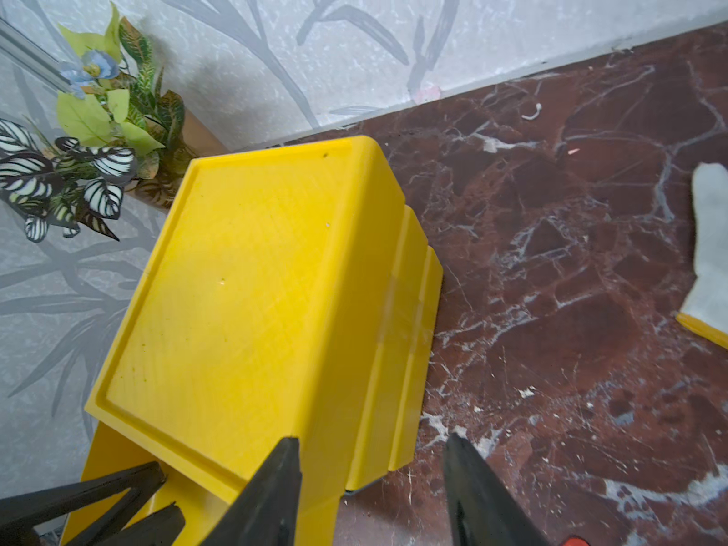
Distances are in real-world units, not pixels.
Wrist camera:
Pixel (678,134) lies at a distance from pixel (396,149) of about 33 centimetres.
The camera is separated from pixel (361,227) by 19 centimetres.
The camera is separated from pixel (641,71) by 36 centimetres.
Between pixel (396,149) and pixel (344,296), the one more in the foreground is pixel (344,296).
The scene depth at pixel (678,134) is 32 centimetres.
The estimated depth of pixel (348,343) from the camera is 18 centimetres.
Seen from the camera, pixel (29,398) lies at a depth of 54 centimetres.
